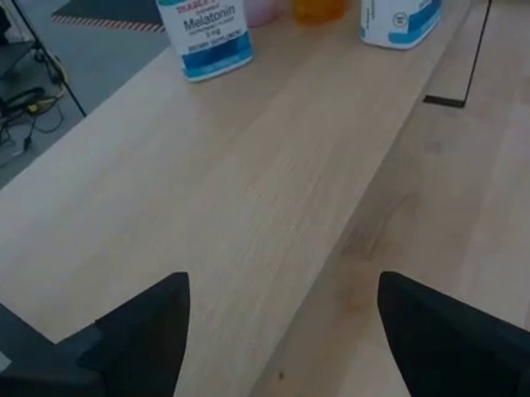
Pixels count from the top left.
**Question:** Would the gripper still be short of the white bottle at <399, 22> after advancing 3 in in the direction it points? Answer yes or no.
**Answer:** yes

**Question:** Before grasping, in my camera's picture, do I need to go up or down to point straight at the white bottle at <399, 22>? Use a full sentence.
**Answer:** To aim directly at the white bottle at <399, 22>, the end effector must shift, in its own camera frame, up.

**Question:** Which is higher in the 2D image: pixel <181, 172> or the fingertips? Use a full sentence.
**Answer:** In the 2D image, pixel <181, 172> appears higher than the fingertips.

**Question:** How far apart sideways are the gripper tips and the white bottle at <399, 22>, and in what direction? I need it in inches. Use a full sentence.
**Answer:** The off-center distance of the white bottle at <399, 22> from the gripper centerline is 3.1 in right.

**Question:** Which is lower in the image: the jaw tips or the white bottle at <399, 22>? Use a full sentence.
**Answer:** The jaw tips are lower in the image.

